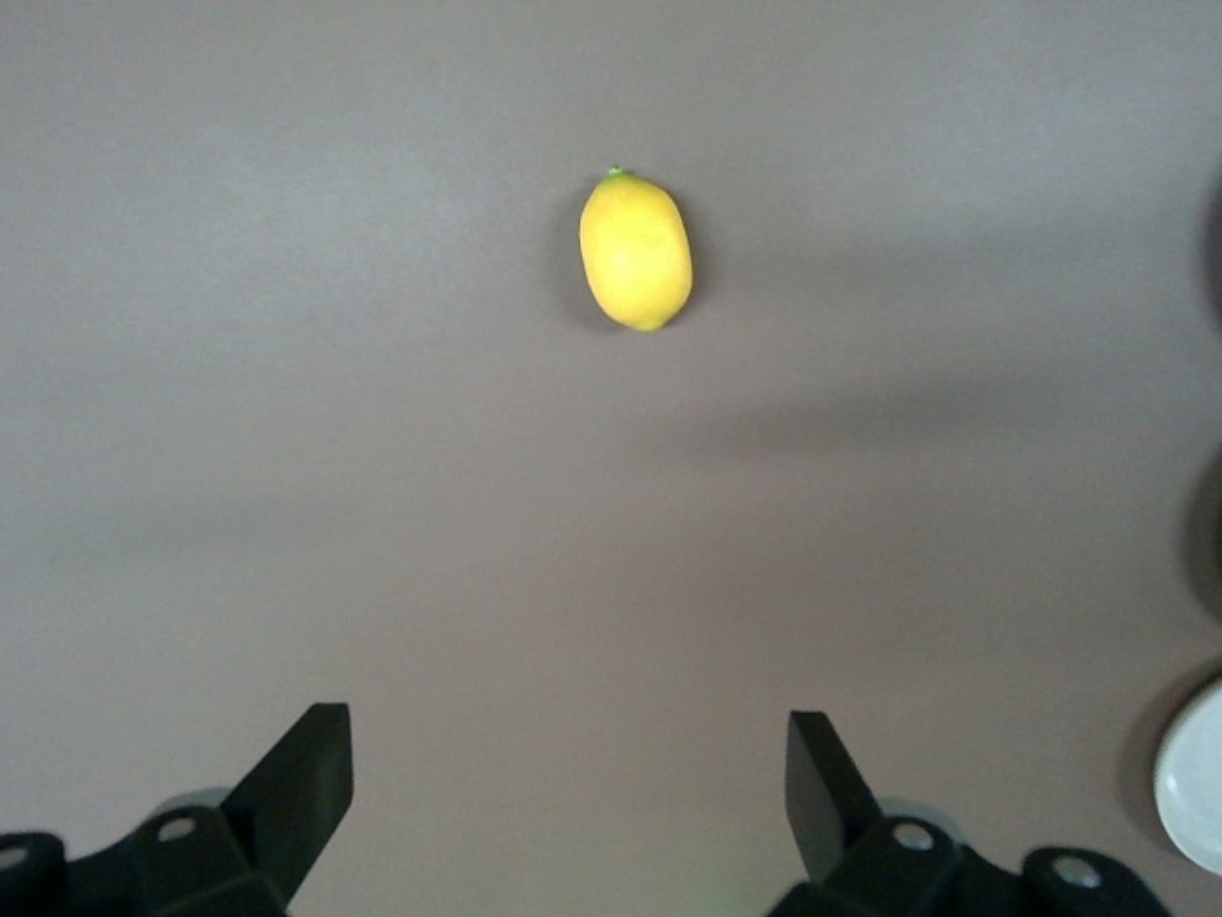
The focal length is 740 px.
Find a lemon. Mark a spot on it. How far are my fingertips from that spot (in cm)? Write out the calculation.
Where the fingertips would meet: at (570, 746), depth ≈ 16.4 cm
Lemon: at (634, 237), depth ≈ 40.7 cm
Forward = object depth - fingertip depth = 40.7 - 16.4 = 24.3 cm
Right of the fingertips ≈ 2.0 cm
Down from the fingertips ≈ -18.8 cm
Distance = √(forward² + right² + down²) = √(24.3² + 2.0² + (-18.8)²) = 30.8 cm
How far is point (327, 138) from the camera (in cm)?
43.7
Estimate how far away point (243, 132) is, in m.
0.436
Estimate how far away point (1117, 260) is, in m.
0.460
